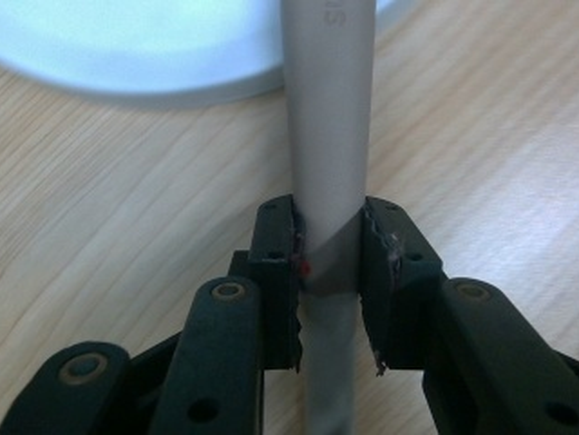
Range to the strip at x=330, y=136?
7.7 cm.
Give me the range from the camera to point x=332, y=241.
8.8 cm.
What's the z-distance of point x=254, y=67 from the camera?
11.3 cm.
